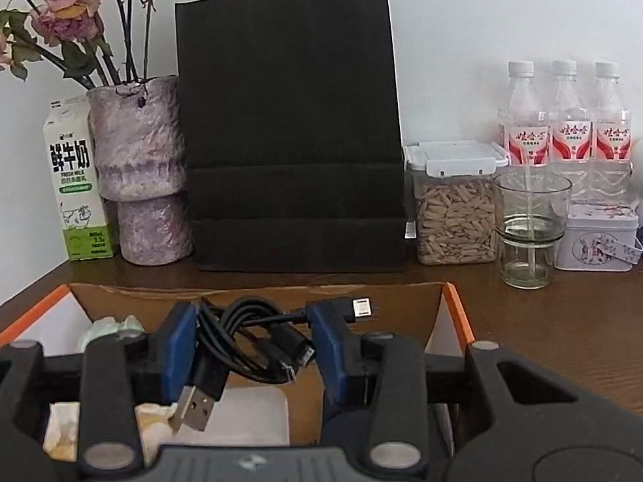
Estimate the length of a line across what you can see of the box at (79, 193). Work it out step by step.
True size: about 23.0 cm
Opposite edges: (62, 100), (92, 258)
Size in the image = sqrt((92 - 62)^2 + (258 - 100)^2) = 161 px
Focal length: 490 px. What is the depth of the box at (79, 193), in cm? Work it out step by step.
Depth = focal length * true size / size in the image = 490 * 23.0 / 161 = 70.0 cm
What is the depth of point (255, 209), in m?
0.566
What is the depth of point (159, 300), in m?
0.396
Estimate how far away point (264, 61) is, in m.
0.527
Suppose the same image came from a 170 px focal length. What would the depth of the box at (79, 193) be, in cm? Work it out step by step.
Depth = focal length * true size / size in the image = 170 * 23.0 / 161 = 24.3 cm
